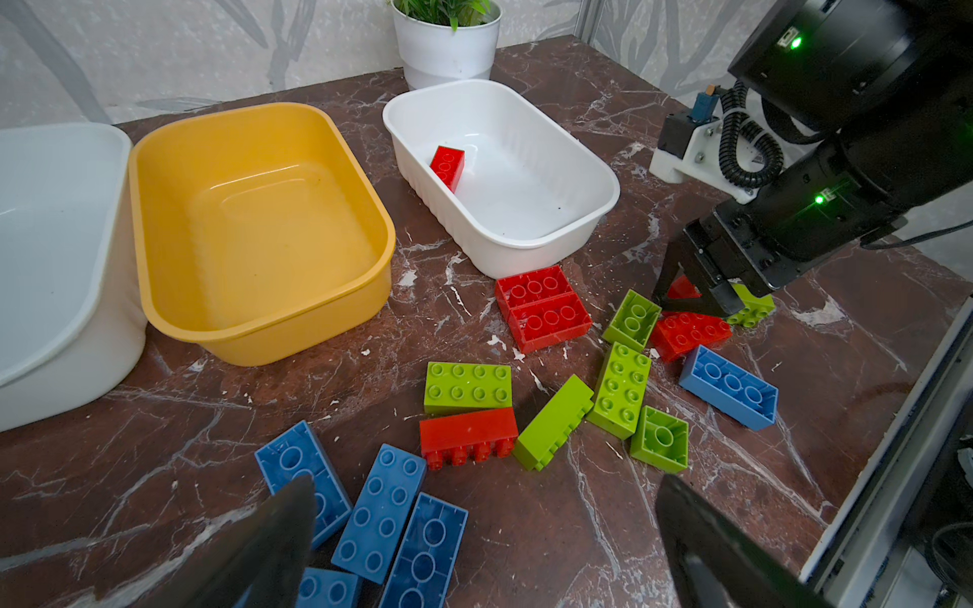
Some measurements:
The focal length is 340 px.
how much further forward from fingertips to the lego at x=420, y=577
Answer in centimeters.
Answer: About 4.5 cm.
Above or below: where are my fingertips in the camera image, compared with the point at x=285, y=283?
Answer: Below.
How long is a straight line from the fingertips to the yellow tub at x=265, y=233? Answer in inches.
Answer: About 13.3 in.
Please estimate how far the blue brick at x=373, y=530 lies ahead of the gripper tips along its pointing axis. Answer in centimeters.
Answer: About 6.3 cm.
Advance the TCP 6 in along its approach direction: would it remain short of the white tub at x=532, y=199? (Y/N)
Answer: Y.
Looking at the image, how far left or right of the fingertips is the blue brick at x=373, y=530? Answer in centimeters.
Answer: Left: 6.4 cm.
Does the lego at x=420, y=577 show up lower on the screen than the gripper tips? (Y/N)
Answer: Y.
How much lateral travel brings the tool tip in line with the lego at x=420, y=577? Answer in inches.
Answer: Left: 1.4 in.
